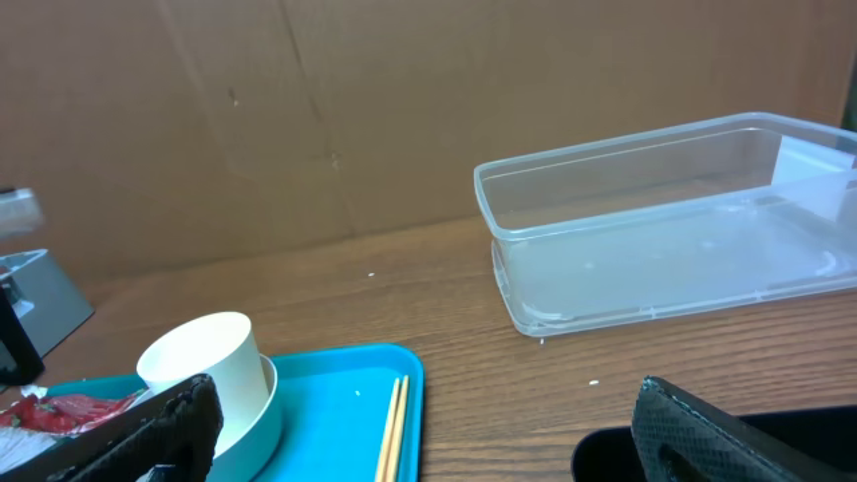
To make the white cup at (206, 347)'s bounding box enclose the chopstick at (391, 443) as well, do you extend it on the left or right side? Right
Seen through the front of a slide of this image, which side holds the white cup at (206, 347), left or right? Left
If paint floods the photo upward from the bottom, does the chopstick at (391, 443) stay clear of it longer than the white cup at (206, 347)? No
